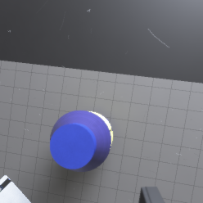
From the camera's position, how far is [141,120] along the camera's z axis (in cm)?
24.0

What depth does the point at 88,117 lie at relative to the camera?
0.544 feet

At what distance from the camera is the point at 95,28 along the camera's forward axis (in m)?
0.251

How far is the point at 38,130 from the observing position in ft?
0.810

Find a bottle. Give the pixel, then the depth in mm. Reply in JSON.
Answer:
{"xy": [80, 141], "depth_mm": 141}

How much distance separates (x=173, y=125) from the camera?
0.237 m

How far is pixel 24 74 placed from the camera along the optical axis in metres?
0.253
